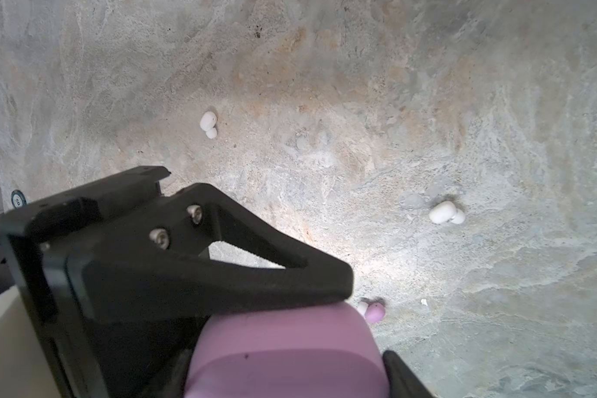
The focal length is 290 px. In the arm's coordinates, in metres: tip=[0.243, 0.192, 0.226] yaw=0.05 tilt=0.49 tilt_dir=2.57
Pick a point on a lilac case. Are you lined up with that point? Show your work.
Lilac case: pixel (275, 353)
Spot straight below the gripper: (284, 363)
Offset right in the image ~ 0.004 m
Offset up in the image ~ 0.016 m
Image right, in the arm's axes = (cos(yaw), sin(yaw)) = (cos(0.05), sin(0.05)) = (0.999, 0.050)
Image up, in the arm's axes = (-sin(yaw), cos(yaw)) = (-0.050, 0.999)
Move = offset right * image right + offset up * image up = 0.004 * (0.999, 0.050) + 0.016 * (-0.050, 0.999) = (0.003, 0.016) m
Goal = tip + move = (0.243, 0.192) + (0.003, 0.016) = (0.246, 0.208) m
Length of the move = sqrt(0.003**2 + 0.016**2) = 0.016 m
Lined up (within 0.02 m)? 0.016 < 0.02, so yes
